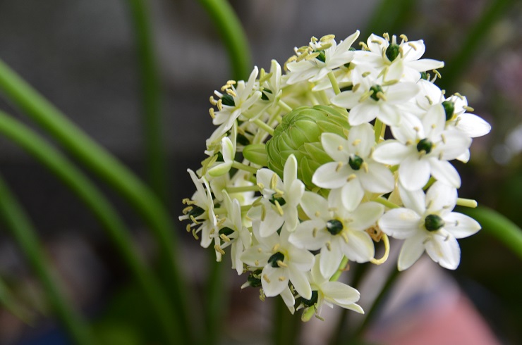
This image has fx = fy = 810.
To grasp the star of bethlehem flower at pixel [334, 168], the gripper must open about 9.4 centimeters.
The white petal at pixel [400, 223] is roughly 0.9 centimeters across.
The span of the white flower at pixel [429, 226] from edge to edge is 3.0 centimeters.
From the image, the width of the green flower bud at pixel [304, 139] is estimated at 2.8 centimeters.
